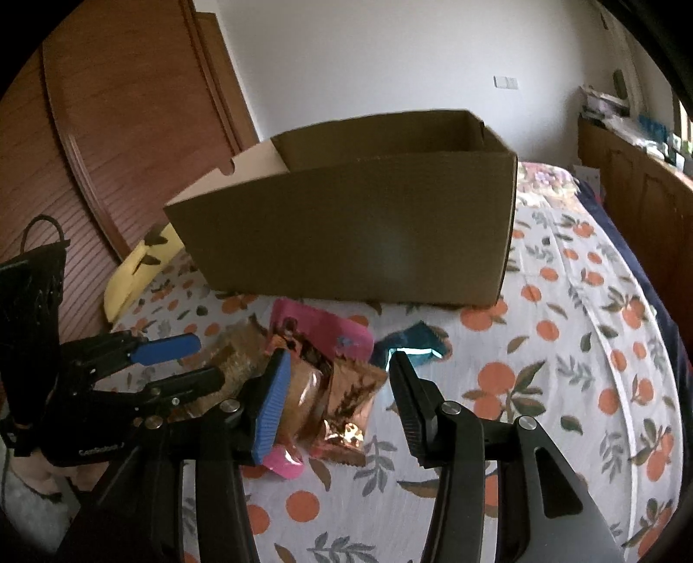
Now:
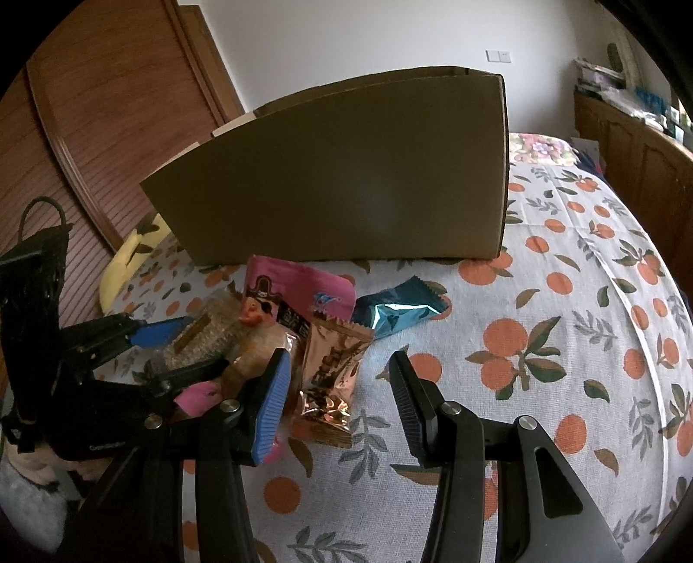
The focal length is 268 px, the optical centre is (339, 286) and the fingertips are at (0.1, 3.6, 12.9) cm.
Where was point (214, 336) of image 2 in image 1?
[238, 366]
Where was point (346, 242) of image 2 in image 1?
[361, 285]
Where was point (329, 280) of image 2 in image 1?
[351, 327]
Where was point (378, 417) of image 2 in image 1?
[388, 442]
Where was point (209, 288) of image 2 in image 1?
[227, 314]
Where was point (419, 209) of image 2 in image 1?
[430, 264]
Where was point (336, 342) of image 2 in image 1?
[356, 380]
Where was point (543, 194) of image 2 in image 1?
[541, 241]
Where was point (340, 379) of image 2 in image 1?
[358, 410]
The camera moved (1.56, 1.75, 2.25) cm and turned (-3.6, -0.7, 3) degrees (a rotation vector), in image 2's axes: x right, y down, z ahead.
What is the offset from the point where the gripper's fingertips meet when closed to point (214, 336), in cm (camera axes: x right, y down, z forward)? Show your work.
Same point in image 1: (238, 366)
Lens distortion: too large to triangulate
Depth by eye ~ 16.6 cm
Right of the camera ~ -8.5 cm
Down from the camera ~ 3.4 cm
Offset = (right, down, depth) - fingertips = (-8.5, 3.4, 16.6) - (0.1, 3.6, 12.9) = (-8.6, -0.2, 3.7) cm
Between the fingers? no
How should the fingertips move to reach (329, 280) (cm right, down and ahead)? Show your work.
Same point in image 1: (351, 327)
Lens distortion: small
Without the rotation = (351, 327) rotated by (3.6, 0.7, -3) degrees = (356, 309)
Shift in y = 309 - 280 = 29 px
Pixels from centre = 309 - 286 = 23 px
Depth = (focal length * move down - pixels from centre * move ahead) / shift = (268 * 1.75 - 23 * 2.25) / 29 = (469 - 51.75) / 29 = 417.25 / 29 = 14.4 cm
Right of the camera = (x - centre x) * depth / focal length = (329 - 339) * 14.4 / 268 = -0.5 cm
Down from the camera = (y - centre y) * depth / focal length = (280 - 286) * 14.4 / 268 = -0.3 cm
Offset = (right, down, depth) - fingertips = (-0.5, -0.3, 14.4) - (0.1, 3.6, 12.9) = (-0.6, -3.9, 1.5) cm
Between the fingers? no
